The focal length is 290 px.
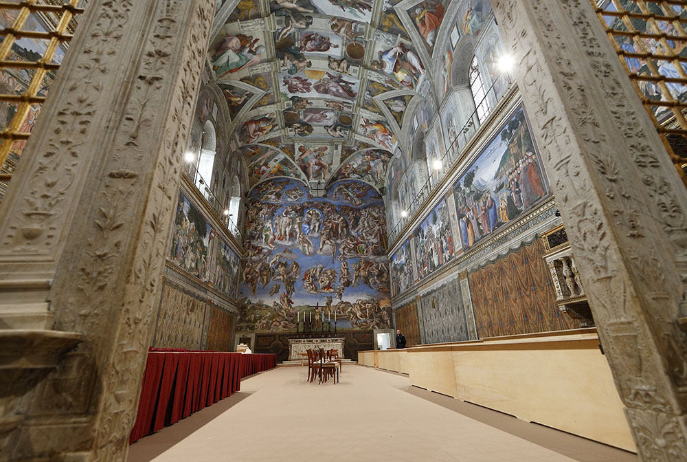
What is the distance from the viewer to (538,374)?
9.80 ft

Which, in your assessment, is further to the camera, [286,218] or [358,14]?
[286,218]

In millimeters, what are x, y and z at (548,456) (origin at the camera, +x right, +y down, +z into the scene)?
(1505, 1656, 2164)

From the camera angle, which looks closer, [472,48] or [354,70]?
[472,48]

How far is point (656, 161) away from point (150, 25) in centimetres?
368

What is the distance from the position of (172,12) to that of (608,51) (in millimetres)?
3433

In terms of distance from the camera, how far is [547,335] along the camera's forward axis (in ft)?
14.3

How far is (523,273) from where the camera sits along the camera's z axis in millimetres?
6914

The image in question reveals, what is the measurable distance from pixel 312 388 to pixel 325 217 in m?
15.3

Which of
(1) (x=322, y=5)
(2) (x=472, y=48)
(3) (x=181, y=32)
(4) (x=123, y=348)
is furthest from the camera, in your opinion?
(1) (x=322, y=5)

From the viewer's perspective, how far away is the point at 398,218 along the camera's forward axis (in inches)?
733

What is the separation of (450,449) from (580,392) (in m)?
1.28

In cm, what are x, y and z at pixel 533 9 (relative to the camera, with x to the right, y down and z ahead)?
(164, -191, 254)

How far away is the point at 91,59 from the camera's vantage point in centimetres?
194

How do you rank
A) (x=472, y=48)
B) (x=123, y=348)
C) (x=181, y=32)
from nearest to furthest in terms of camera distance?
(x=123, y=348) → (x=181, y=32) → (x=472, y=48)

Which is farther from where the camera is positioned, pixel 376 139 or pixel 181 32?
pixel 376 139

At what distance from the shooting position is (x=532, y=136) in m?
6.73

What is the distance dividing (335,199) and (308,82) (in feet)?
27.2

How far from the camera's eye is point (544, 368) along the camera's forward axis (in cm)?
292

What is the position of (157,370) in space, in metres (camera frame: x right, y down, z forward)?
(-2.01, 1.51, 3.19)

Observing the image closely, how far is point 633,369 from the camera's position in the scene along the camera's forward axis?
1.65 m

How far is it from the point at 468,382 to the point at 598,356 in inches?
83.4

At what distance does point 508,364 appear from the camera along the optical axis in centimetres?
341
